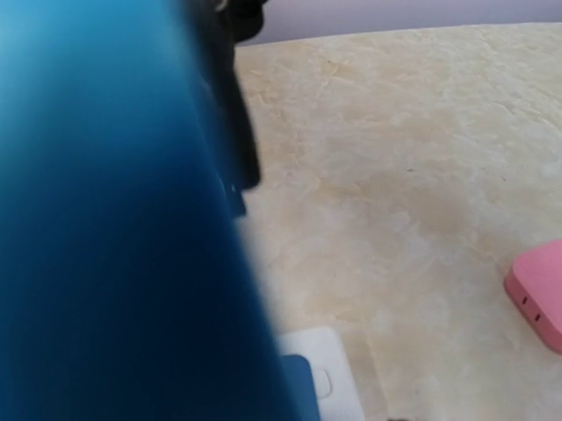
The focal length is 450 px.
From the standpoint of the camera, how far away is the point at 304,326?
253 mm

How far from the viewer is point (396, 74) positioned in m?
0.45

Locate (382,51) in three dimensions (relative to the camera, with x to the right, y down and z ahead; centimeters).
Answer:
(12.1, -18.3, 49.0)

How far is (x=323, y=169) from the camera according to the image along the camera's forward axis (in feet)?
1.15

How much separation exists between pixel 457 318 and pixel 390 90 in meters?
0.26

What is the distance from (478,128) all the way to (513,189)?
80mm

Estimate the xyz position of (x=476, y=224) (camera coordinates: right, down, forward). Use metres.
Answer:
(0.137, 0.010, 0.292)

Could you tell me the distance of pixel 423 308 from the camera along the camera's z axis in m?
0.25

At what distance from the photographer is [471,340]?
233 millimetres

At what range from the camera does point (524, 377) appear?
0.699ft

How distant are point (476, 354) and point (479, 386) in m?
0.02

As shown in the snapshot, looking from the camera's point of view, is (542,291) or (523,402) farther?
(542,291)

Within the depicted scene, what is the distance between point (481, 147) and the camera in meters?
0.35

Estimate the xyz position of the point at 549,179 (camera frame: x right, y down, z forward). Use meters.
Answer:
(0.212, -0.024, 0.316)

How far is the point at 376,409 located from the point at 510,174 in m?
0.21

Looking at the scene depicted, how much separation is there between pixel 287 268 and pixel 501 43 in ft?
1.34

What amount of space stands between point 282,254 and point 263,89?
8.64 inches

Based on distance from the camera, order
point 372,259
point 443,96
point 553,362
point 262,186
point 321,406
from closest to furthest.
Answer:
point 321,406, point 553,362, point 372,259, point 262,186, point 443,96

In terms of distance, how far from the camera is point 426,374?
0.22 metres

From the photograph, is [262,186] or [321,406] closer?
[321,406]

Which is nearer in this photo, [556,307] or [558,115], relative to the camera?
[556,307]

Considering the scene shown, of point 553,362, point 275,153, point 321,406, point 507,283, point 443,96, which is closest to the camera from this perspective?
point 321,406

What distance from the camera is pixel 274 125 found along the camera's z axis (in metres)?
0.40
